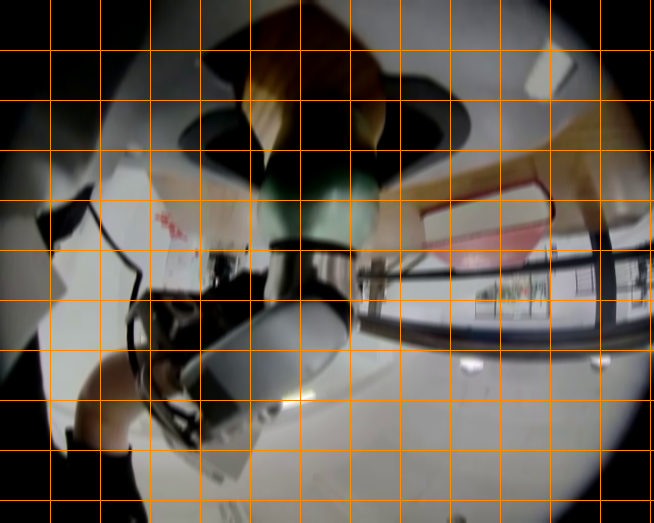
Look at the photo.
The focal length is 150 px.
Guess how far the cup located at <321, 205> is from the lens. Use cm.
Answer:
roughly 7.5 cm
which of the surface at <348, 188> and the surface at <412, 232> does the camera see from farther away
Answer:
the surface at <412, 232>
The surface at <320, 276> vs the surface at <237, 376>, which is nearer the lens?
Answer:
the surface at <237, 376>
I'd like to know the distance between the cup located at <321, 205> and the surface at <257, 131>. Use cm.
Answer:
roughly 9.8 cm
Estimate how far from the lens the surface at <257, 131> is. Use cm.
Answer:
roughly 9.7 cm
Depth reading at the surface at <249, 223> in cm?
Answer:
roughly 28.6 cm
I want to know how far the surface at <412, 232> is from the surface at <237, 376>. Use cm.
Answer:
roughly 31.8 cm
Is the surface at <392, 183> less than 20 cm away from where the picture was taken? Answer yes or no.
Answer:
yes
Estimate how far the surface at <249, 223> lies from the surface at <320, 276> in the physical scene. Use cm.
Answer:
roughly 27.3 cm
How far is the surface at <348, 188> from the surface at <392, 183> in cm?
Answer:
roughly 3.6 cm
